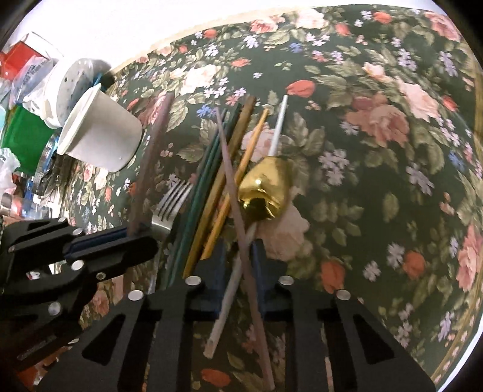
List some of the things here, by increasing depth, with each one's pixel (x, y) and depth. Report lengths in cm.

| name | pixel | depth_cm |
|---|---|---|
| white stick | [211, 345] | 11.8 |
| white stick | [273, 150] | 13.7 |
| brown wooden stick | [215, 193] | 14.5 |
| silver fork | [164, 216] | 14.9 |

